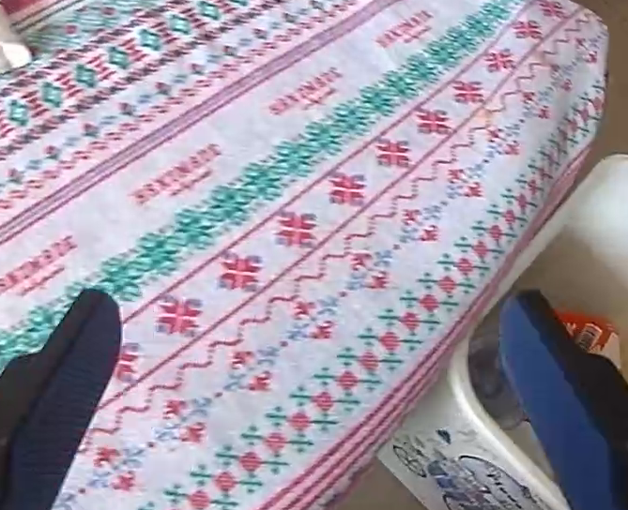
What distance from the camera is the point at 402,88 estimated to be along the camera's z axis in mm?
259

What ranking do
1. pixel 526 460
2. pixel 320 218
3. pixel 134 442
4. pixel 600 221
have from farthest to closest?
pixel 600 221, pixel 526 460, pixel 320 218, pixel 134 442

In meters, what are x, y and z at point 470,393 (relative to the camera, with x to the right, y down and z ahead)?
(0.072, 0.066, 0.256)

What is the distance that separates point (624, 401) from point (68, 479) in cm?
16.7

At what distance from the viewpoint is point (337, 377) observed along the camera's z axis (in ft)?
0.661

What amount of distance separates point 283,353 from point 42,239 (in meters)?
0.100

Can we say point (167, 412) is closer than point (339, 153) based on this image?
Yes

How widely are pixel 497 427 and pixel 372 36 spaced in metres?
0.199

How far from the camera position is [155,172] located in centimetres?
22.2

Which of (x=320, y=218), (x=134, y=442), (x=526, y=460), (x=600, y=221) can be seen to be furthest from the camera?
(x=600, y=221)

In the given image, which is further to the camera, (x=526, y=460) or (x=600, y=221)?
(x=600, y=221)

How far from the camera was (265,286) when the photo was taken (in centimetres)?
21.2

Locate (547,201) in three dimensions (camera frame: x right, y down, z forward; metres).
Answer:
(0.111, -0.023, 0.259)

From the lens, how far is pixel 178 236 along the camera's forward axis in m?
0.213

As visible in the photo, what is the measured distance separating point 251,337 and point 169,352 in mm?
29

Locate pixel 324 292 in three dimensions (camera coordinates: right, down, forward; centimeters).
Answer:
(0.4, 1.4, 21.5)

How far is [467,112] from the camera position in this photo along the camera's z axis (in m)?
0.257

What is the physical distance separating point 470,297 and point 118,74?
0.178 meters

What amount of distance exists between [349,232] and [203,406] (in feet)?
0.285

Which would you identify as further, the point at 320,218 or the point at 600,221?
the point at 600,221

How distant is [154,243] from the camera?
211 millimetres

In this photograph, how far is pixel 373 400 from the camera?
200 millimetres

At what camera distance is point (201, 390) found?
193 mm
